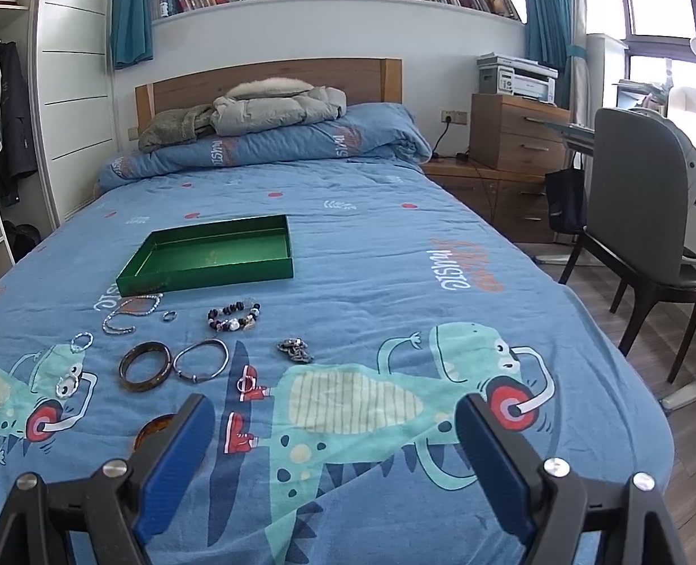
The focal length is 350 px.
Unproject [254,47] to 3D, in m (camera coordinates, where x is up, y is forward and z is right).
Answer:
(1.362, 1.604, -0.518)

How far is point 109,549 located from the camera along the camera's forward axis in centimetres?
3.9

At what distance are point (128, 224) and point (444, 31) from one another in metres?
1.97

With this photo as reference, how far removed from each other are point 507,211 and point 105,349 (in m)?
1.94

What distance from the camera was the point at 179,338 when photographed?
1.337 ft

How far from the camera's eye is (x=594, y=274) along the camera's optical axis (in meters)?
1.61

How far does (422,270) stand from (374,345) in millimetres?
209

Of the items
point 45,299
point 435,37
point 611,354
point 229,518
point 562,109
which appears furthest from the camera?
point 435,37

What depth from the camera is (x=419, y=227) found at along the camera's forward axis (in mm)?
742

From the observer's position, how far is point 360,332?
422 mm

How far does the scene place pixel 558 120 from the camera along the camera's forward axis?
1536 millimetres

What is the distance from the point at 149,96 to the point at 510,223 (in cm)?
226.0

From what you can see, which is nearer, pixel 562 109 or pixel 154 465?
pixel 154 465

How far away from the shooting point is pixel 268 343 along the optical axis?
15.96 inches

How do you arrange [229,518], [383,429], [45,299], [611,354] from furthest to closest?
[45,299], [611,354], [383,429], [229,518]

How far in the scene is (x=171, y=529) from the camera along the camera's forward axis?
208mm

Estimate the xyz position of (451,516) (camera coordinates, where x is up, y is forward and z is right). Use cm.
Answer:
(-19.0, 22.6, 8.7)

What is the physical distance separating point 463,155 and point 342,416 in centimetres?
193.2

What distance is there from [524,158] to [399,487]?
1.90m

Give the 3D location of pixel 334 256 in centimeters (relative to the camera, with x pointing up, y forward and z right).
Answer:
(4.7, 61.5, -2.3)

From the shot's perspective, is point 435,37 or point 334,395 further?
point 435,37

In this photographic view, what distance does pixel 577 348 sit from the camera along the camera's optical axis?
38.1cm

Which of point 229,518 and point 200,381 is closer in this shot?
point 229,518
